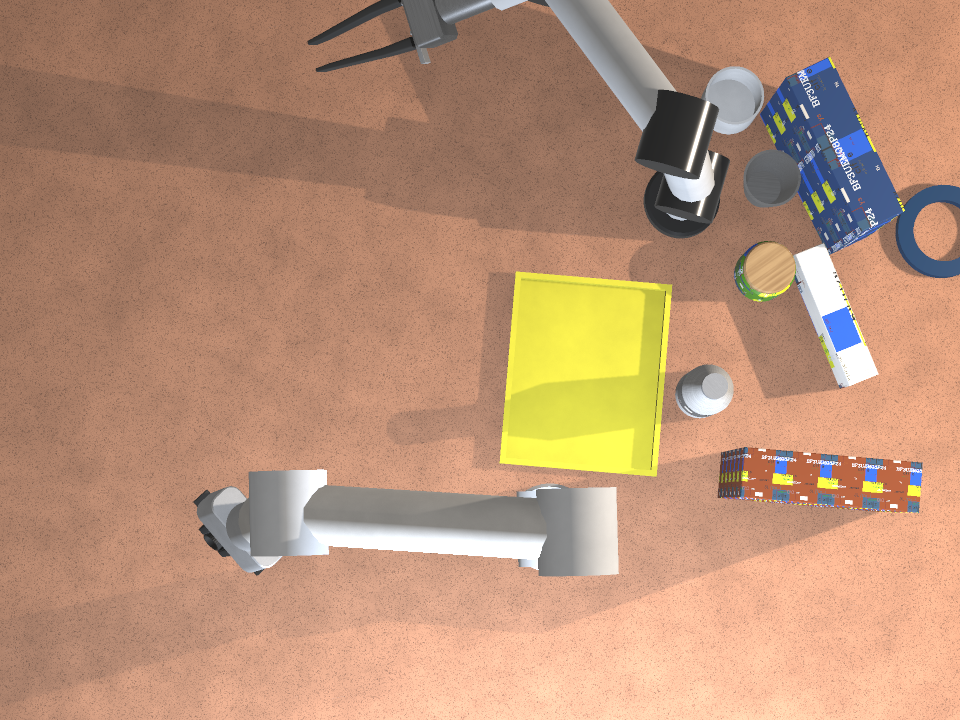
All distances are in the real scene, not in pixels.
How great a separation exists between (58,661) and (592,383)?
0.744 metres

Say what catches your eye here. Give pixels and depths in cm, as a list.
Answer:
- box [831, 156]: 307.4 cm
- cup [771, 179]: 336.4 cm

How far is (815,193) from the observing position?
324.6 cm

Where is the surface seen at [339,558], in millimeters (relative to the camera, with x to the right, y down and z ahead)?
(-174, 246, 3344)

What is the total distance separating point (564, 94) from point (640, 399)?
39.3 centimetres

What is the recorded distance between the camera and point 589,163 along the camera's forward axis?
11.057 ft

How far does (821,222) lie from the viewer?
3.300m

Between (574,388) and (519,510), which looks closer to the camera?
(519,510)

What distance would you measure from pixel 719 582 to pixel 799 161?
0.529m

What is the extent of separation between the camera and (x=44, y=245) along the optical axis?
11.043 feet

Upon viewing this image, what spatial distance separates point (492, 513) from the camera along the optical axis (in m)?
2.770

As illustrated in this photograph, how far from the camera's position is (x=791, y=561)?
334.3 centimetres

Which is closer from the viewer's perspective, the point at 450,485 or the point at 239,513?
the point at 239,513

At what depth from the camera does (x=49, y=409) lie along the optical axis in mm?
3355

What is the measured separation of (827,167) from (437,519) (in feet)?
2.168

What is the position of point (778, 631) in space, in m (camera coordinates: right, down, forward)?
(0.369, 0.335, 3.339)

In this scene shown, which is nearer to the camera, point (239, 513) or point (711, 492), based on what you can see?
point (239, 513)

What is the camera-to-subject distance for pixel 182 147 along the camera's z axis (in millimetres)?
3372
